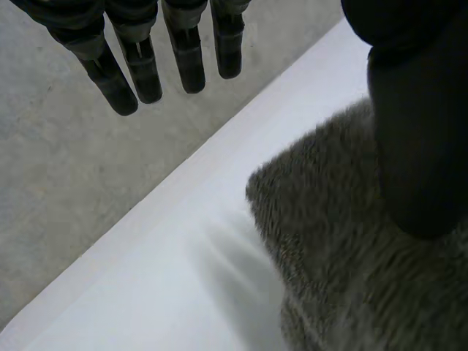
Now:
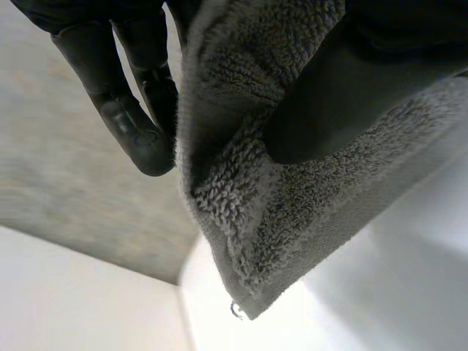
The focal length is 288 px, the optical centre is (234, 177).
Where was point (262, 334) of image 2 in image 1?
out of view
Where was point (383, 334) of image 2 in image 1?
out of view
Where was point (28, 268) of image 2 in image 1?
out of view
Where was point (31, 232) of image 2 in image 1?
out of view
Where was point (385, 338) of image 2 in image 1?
out of view
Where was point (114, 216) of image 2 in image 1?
out of view
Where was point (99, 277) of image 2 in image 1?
out of view
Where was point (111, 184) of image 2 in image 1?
out of view
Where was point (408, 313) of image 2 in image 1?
out of view
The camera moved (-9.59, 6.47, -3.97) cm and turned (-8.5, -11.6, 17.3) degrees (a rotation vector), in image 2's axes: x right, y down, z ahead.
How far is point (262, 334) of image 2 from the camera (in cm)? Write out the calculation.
Same point in image 1: out of view, so can't triangulate
Estimated depth ≈ 35.8 cm
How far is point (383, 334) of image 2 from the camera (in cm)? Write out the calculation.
Same point in image 1: out of view, so can't triangulate
Estimated depth ≈ 23.5 cm
